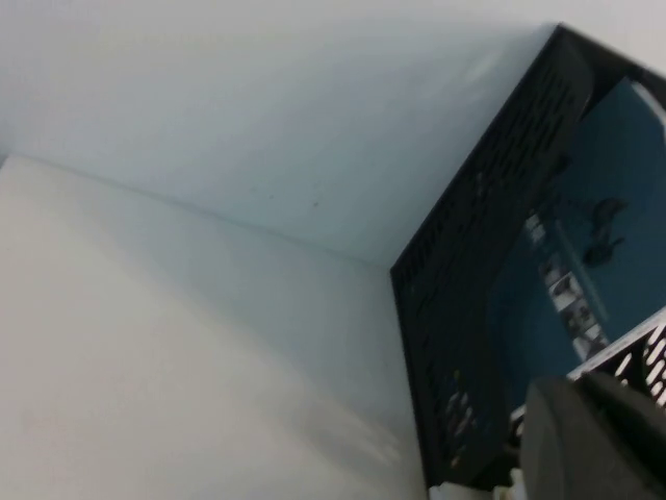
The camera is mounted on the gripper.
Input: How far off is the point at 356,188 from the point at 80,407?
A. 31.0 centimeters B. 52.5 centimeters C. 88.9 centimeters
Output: A
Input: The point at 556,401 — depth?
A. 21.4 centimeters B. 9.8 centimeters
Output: B
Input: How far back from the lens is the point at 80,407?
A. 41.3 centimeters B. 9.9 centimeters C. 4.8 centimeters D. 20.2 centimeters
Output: A
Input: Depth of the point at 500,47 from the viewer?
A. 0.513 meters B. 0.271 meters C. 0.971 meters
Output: A
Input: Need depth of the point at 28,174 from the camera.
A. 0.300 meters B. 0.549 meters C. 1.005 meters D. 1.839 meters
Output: B
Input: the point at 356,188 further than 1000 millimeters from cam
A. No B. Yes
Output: A
